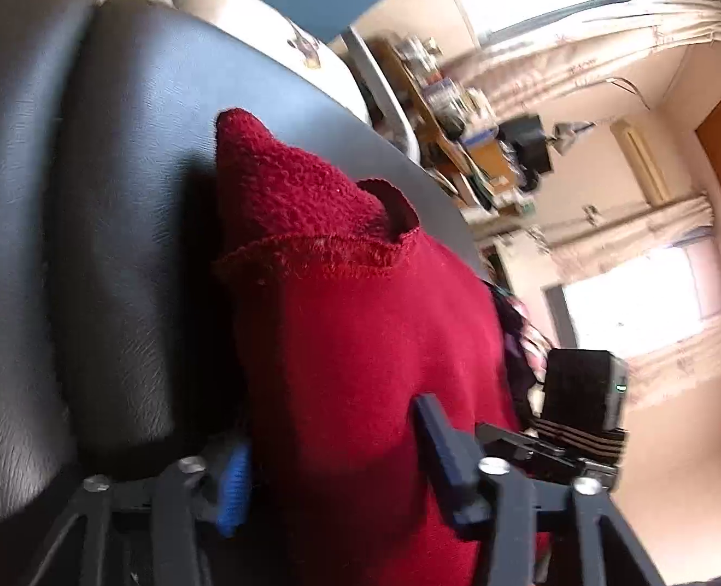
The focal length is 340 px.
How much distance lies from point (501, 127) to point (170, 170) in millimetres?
2590

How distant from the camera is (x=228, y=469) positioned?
0.241 feet

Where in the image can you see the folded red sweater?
(370,366)

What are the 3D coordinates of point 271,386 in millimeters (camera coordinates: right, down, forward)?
(-26, 28, 94)

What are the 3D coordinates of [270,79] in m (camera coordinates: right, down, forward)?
(-0.072, -0.180, 0.233)

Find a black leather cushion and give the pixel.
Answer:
[9, 201]

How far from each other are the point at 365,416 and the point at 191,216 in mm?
111

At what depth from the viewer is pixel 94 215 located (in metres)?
0.09

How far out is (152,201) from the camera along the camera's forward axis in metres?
0.12

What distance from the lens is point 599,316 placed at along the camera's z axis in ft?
8.35

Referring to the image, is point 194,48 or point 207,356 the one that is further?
point 194,48

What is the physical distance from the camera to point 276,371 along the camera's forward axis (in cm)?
9.4

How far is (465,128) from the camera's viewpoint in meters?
1.09

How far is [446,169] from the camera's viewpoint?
1400 mm

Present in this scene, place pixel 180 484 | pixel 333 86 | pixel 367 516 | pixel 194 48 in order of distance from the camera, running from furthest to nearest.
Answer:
pixel 333 86 → pixel 194 48 → pixel 367 516 → pixel 180 484

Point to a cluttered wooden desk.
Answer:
(463, 147)

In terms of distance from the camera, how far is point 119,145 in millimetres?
106

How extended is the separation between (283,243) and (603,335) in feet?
11.13

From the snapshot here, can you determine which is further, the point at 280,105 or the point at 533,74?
the point at 533,74
